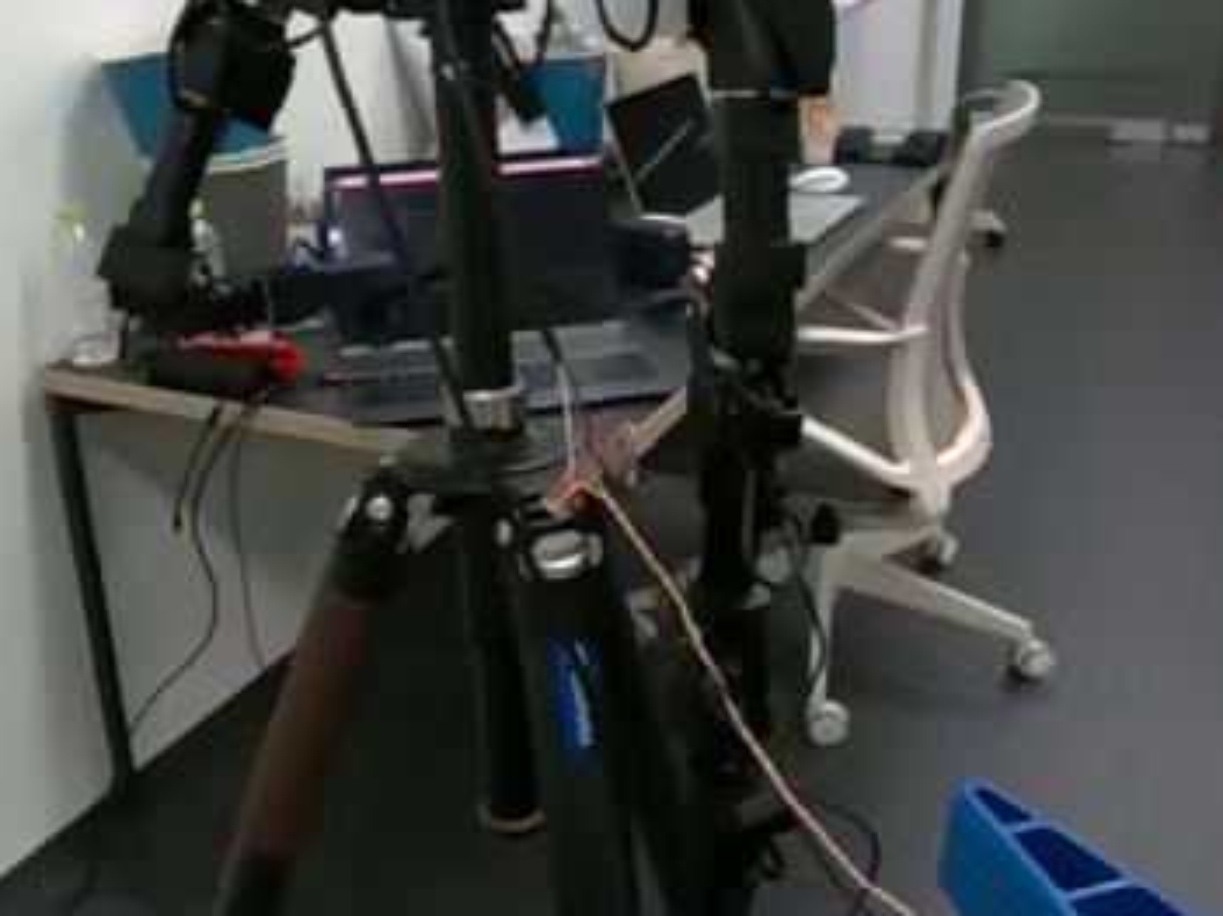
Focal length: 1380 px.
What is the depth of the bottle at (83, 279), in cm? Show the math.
True span ≈ 21.3 cm
Endpoints: (75, 205), (93, 368)
Apparent span = √((93 − 75)² + (368 − 205)²) = 164 px
Depth = focal length × true span / apparent span = 1380 × 21.3 / 164 = 179.2 cm
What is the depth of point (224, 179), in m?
1.737
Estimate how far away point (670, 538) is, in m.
2.650
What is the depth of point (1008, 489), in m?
2.863
